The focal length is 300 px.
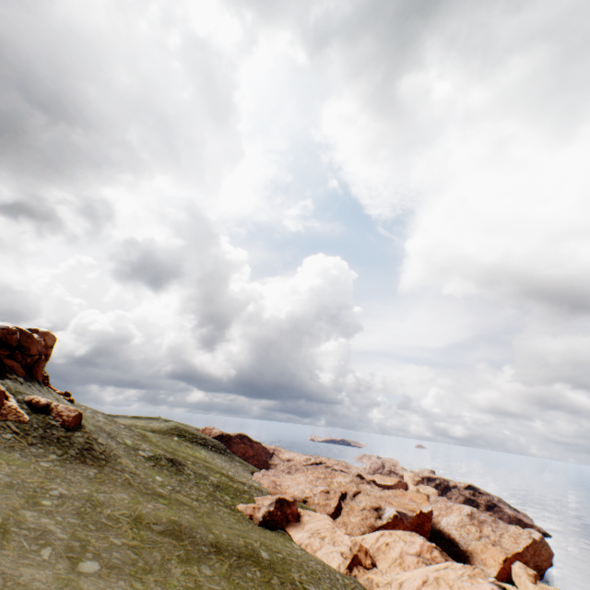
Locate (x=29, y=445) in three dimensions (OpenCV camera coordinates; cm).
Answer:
(-2113, 1202, 2352)

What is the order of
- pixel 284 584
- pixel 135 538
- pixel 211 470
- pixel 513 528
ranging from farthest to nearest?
pixel 513 528 > pixel 211 470 > pixel 284 584 > pixel 135 538

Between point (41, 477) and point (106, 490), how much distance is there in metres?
4.53

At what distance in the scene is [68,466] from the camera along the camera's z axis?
23.9 meters

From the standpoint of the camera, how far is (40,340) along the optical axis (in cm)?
3566

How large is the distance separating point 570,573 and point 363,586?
7290 cm

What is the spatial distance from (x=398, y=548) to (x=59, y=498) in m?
36.7

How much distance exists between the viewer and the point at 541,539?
6194cm

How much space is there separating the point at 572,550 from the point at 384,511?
68662mm

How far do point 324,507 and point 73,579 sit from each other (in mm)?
52954

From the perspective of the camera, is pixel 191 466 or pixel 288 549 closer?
pixel 288 549

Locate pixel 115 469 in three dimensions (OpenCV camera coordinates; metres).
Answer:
(-16.70, 16.27, 27.47)

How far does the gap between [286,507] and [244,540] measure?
20.3 m

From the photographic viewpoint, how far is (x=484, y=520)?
6894 cm

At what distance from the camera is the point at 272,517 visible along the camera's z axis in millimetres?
37688

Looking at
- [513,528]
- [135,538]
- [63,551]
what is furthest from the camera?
[513,528]

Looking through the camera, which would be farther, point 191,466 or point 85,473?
point 191,466

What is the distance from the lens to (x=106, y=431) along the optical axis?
112 feet

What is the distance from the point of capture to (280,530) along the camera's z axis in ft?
122

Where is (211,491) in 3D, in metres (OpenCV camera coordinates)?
(-10.78, 25.44, 38.12)

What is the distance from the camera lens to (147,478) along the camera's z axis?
97.1 feet

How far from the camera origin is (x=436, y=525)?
234 ft

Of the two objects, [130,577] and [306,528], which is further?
[306,528]
